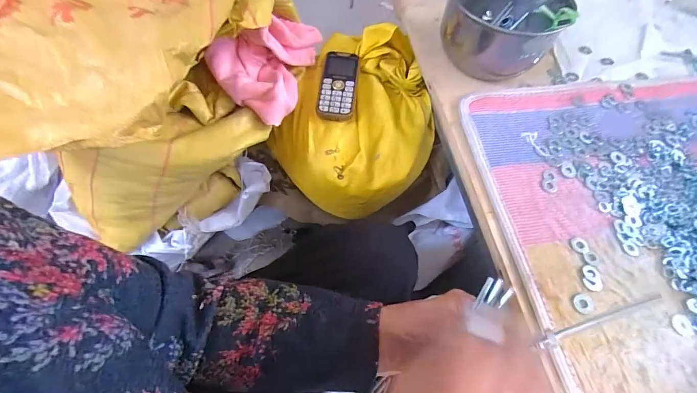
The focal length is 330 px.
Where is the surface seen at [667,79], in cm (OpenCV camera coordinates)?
(49.6, -18.2, 50.9)

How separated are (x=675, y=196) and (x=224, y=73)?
600mm

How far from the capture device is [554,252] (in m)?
0.354

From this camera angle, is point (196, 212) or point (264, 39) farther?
point (196, 212)

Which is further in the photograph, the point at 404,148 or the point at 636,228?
the point at 404,148

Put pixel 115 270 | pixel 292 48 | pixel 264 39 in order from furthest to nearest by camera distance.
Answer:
pixel 292 48, pixel 264 39, pixel 115 270

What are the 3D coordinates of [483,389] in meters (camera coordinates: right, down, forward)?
(0.085, 0.122, 0.207)

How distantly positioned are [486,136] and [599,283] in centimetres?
20.5

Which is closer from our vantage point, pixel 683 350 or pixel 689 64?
pixel 683 350

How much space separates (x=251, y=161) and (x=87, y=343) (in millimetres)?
378

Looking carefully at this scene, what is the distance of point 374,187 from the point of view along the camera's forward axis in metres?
0.501

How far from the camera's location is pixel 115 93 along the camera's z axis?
0.312m

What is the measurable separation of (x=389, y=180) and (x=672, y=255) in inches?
13.24

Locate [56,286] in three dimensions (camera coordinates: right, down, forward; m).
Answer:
(-0.174, 0.054, 0.195)

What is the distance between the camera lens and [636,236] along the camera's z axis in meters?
0.370

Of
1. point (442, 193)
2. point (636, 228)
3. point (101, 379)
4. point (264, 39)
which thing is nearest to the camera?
point (101, 379)

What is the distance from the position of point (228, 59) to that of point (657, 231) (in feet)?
1.889

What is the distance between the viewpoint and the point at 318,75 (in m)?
0.526

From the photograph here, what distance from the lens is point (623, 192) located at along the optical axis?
397 mm

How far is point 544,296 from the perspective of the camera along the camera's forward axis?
33.0 cm

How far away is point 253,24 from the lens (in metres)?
0.409

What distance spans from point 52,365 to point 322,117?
1.326 feet

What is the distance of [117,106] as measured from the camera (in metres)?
0.307
